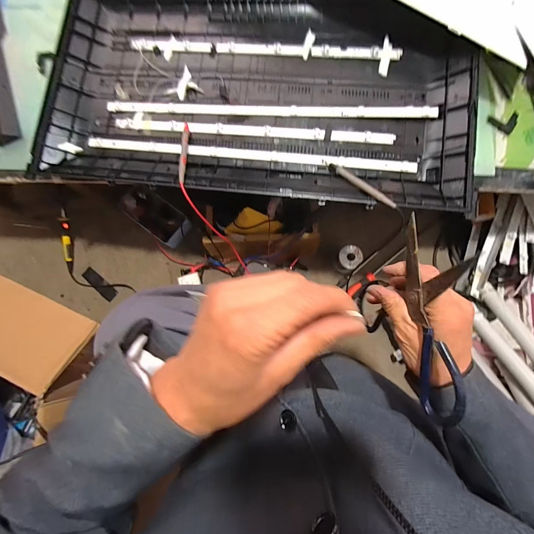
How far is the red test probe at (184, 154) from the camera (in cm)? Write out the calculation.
Edges: (187, 123), (180, 186)
True size across the view ≈ 10.7 cm
Size in pixels = √((187 − 180)² + (186 − 123)²) = 63 px
Focal length ≈ 280 px
Distance = focal length × true size / size in pixels = 280 × 10.7 / 63 = 47.6 cm
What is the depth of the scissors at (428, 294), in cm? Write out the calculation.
Edges: (411, 212), (446, 427)
True size across the view ≈ 20.2 cm
Size in pixels = √((446 − 411)² + (427 − 212)²) = 218 px
Distance = focal length × true size / size in pixels = 280 × 20.2 / 218 = 25.9 cm
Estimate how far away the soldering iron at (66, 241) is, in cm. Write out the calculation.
Edges: (60, 208), (72, 274)
True size across the view ≈ 18.2 cm
Size in pixels = √((72 − 60)² + (274 − 208)²) = 67 px
Distance = focal length × true size / size in pixels = 280 × 18.2 / 67 = 76.1 cm
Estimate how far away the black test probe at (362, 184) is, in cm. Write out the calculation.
Edges: (329, 164), (398, 208)
True size across the view ≈ 12.9 cm
Size in pixels = √((398 − 329)² + (208 − 164)²) = 82 px
Distance = focal length × true size / size in pixels = 280 × 12.9 / 82 = 44.0 cm
